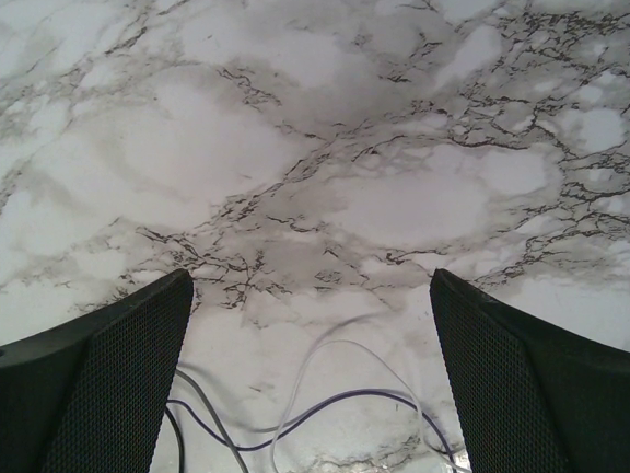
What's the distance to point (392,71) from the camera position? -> The camera is 22.7 cm from point (392,71).
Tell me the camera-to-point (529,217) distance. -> 21.6 cm.
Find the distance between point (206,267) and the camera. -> About 24.7 cm.
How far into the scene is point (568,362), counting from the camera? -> It's roughly 7.2 cm from the lens.
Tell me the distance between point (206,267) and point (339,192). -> The distance is about 8.8 cm.
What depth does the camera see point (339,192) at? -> Looks like 23.3 cm.
